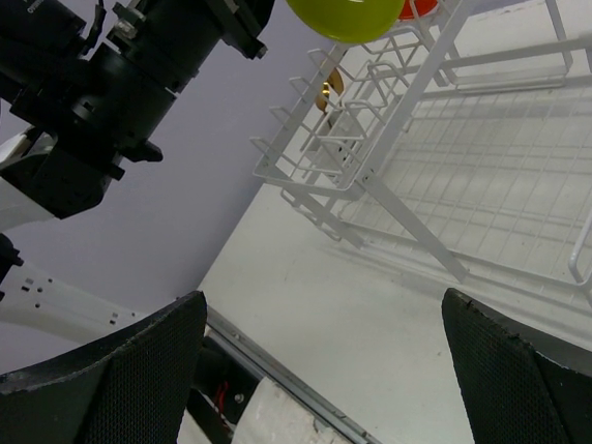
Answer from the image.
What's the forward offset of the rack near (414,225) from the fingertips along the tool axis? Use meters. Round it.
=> Approximately 0.14 metres
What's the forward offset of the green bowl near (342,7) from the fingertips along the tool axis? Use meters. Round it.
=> Approximately 0.30 metres
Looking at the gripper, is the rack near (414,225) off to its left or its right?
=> Right
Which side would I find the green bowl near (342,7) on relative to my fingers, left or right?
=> Right
